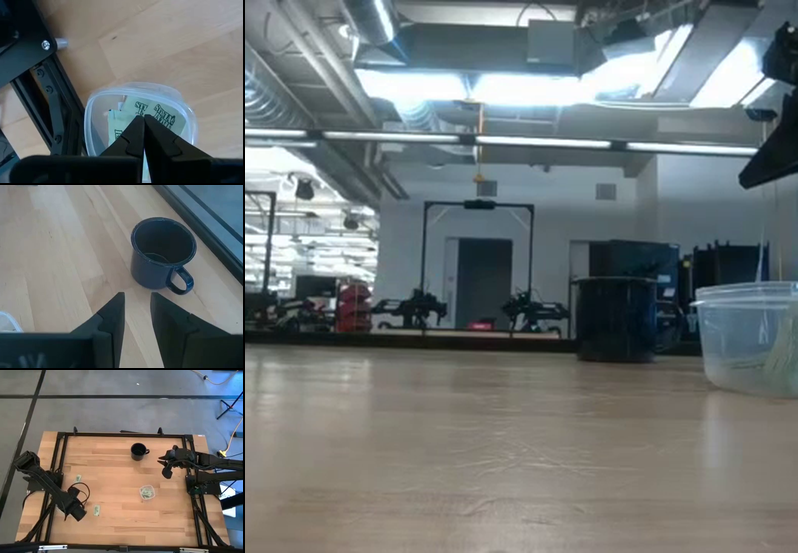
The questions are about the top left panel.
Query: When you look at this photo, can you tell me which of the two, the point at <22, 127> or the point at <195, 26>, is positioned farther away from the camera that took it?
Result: point at <22, 127>
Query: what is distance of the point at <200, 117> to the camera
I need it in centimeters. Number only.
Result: 16.4
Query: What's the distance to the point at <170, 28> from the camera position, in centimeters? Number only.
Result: 14.9
